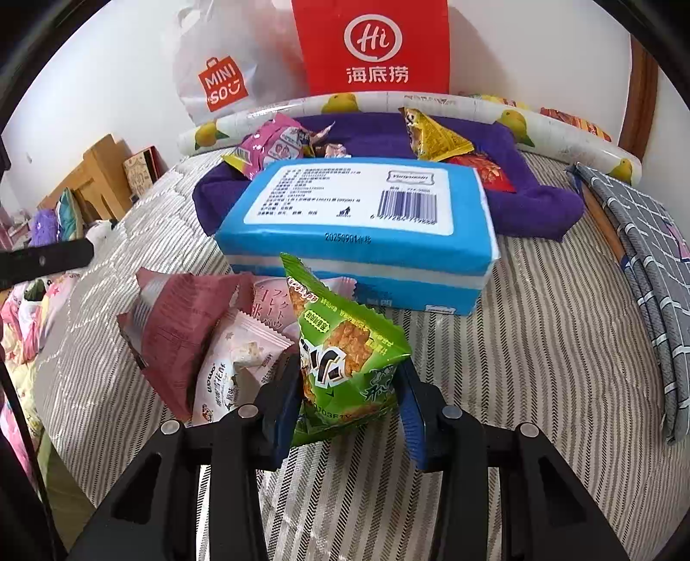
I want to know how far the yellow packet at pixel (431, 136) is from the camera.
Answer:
About 9.1 inches from the camera.
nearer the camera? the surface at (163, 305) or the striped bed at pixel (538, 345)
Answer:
The surface at (163, 305) is the nearer one.
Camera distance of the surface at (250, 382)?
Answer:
That's 4.6 inches.
